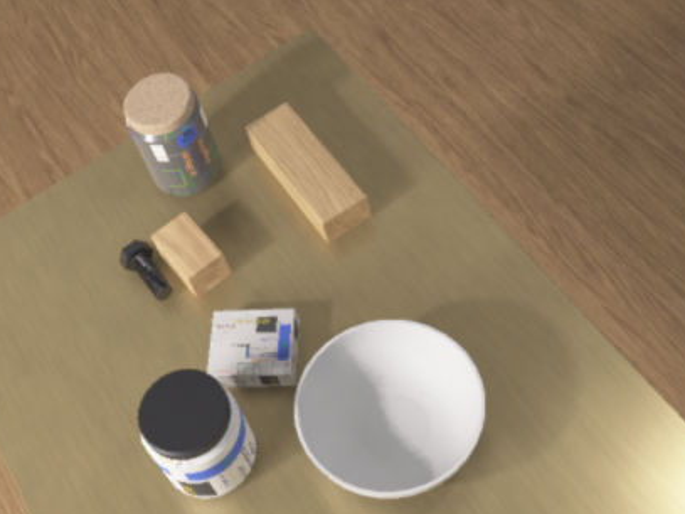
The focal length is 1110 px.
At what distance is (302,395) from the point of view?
3.249 ft

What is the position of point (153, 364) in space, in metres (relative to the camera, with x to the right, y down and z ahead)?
(-0.185, 0.106, 1.087)

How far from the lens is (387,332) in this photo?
1.02 m

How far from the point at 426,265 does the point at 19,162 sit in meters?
1.47

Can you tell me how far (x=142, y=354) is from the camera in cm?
109.4

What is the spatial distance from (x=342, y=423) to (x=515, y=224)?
3.668 ft

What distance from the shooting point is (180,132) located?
110.1 cm

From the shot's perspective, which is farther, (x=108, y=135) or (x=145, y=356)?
(x=108, y=135)

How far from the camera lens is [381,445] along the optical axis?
1.00m

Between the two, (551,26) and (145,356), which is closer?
(145,356)

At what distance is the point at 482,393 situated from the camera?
3.152ft

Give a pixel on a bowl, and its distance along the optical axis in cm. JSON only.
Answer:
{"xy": [389, 408], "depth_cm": 102.3}

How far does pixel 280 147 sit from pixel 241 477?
350 millimetres

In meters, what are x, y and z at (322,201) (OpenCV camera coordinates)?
(-0.020, -0.055, 1.112)

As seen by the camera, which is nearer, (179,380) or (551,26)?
(179,380)

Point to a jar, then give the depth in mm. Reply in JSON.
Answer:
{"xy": [172, 133], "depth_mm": 1099}

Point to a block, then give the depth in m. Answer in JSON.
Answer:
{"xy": [191, 255], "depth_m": 1.100}

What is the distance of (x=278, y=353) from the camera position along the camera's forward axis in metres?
1.04

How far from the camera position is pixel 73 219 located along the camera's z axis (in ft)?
3.92

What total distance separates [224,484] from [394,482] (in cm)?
14.9
